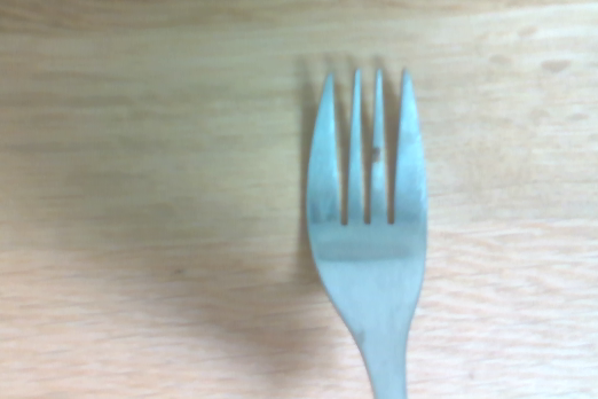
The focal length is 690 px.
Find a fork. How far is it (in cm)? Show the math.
Position in the image: (370, 261)
Endpoints: (308, 234), (425, 234)
Span in the image = 425 - 308 = 117 px
Actual span ~ 2.5 cm
Distance = focal length * actual span / span in the image = 690 * 2.5 / 117 = 14.7 cm
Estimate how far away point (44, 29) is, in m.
0.164
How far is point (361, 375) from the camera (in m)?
0.165
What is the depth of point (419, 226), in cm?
15.2
